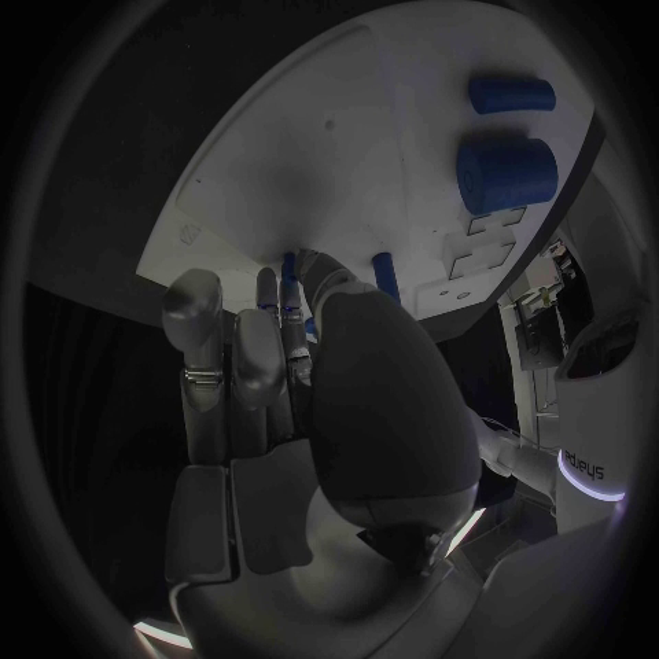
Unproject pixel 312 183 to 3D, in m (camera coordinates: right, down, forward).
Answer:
(-0.006, -0.058, 0.081)

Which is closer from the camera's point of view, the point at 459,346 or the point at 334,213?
the point at 334,213

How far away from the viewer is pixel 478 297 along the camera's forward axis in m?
0.27

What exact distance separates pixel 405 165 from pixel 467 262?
0.11 m

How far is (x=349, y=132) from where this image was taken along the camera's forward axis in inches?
2.37

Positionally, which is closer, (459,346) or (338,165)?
(338,165)

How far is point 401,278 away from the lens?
7.83 inches

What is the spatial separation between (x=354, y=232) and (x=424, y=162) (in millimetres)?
57

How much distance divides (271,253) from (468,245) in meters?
0.16

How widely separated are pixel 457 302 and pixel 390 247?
0.24 meters

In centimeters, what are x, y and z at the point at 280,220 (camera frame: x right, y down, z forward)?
(-2.6, -5.0, 9.8)

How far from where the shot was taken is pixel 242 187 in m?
0.07

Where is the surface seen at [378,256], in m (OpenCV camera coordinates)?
(0.041, -0.045, 0.135)

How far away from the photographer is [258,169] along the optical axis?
0.07 meters

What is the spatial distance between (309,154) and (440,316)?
1.324ft

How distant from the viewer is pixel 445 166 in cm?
8.2

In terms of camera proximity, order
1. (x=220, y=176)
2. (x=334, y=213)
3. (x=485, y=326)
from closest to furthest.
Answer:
1. (x=220, y=176)
2. (x=334, y=213)
3. (x=485, y=326)

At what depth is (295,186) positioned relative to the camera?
0.08 m

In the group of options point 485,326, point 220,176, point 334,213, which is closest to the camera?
point 220,176

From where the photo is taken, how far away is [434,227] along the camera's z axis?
0.424 feet

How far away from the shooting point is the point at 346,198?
0.297 feet

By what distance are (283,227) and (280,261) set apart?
3.1 cm
